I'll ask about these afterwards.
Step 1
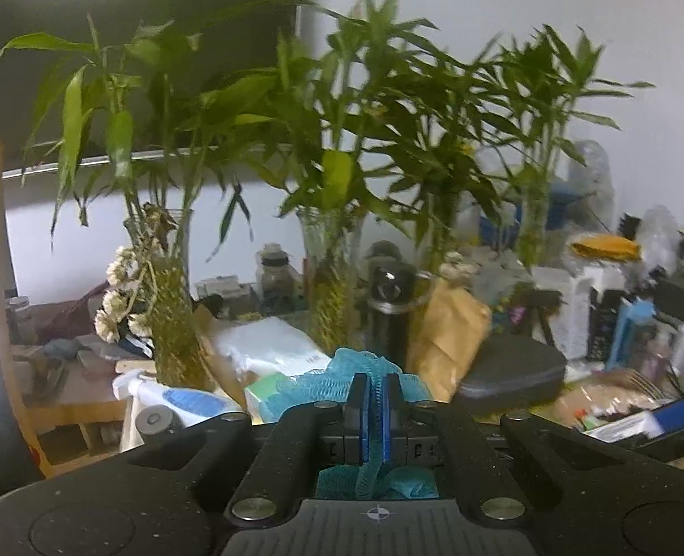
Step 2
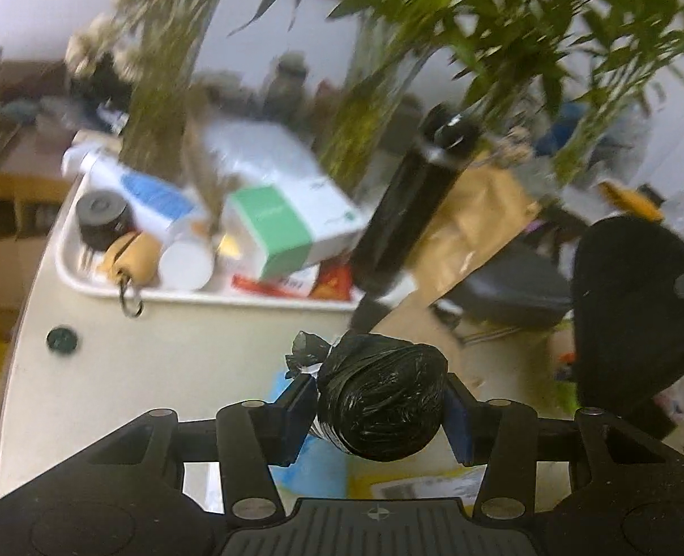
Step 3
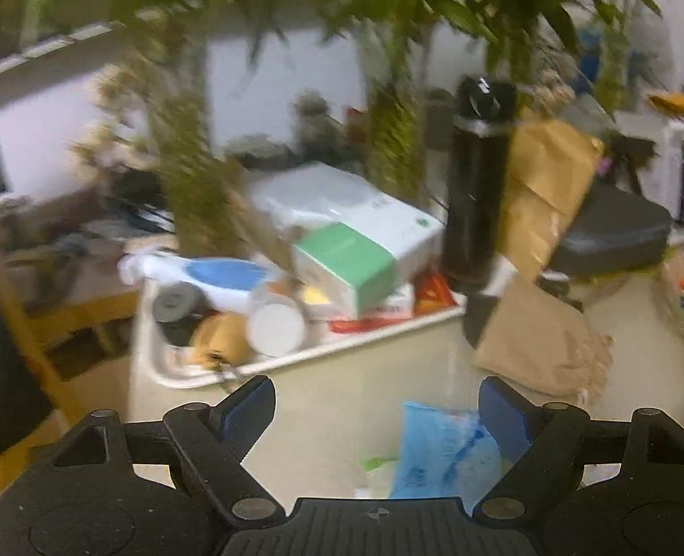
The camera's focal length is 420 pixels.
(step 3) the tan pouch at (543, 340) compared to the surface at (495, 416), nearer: the surface at (495, 416)
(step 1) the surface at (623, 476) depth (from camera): 56 mm
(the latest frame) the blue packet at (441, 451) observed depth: 275 mm
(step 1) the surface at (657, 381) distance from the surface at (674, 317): 143 mm
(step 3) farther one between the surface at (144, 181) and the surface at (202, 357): the surface at (144, 181)
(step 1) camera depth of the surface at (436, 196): 719 mm
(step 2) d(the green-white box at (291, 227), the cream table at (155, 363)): 185 mm
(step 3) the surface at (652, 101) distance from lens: 627 mm
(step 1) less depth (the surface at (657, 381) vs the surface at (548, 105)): the surface at (657, 381)
